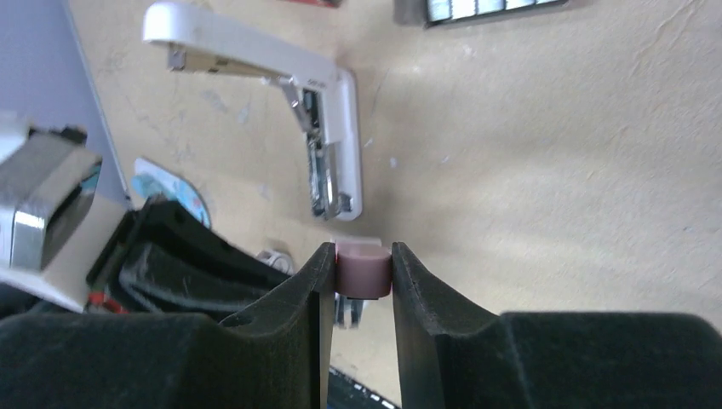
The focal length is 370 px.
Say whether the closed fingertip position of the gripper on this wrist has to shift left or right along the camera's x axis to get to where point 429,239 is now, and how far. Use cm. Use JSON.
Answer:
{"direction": "right", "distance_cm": 4.3}

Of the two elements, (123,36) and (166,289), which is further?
(123,36)

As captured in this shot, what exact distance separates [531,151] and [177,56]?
171mm

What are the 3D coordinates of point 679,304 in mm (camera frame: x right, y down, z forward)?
(146, 44, 172)

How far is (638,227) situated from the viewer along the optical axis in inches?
6.71

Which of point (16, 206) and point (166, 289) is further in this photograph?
point (166, 289)

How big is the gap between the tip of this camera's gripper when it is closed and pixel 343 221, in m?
0.14

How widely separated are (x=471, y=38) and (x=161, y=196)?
18.8cm

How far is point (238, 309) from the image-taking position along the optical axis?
0.20m

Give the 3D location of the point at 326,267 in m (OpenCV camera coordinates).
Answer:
(-0.013, 0.017, 0.113)

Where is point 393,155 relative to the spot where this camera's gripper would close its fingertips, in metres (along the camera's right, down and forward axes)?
(0.018, -0.051, 0.090)

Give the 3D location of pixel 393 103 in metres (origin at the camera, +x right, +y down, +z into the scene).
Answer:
(0.016, -0.066, 0.226)

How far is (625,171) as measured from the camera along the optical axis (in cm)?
16.6

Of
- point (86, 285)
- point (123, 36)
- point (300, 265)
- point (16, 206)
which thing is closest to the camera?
point (16, 206)

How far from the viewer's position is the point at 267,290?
0.22m

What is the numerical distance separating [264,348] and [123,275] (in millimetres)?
155

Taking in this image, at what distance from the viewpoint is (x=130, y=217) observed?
0.643 feet

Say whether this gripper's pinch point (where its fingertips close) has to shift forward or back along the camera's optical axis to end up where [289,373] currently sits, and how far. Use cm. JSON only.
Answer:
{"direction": "back", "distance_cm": 9.1}

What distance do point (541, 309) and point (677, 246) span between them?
77mm

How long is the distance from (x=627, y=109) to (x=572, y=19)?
1.79 inches

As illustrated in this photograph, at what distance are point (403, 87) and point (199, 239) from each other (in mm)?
146

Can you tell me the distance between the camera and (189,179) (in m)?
0.42

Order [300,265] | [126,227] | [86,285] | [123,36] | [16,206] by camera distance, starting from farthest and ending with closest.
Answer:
[123,36] → [300,265] → [126,227] → [86,285] → [16,206]

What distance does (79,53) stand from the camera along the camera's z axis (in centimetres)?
53.8

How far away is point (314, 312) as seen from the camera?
0.08 m

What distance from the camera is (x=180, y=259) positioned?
0.20m

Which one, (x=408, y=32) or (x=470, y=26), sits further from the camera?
(x=408, y=32)
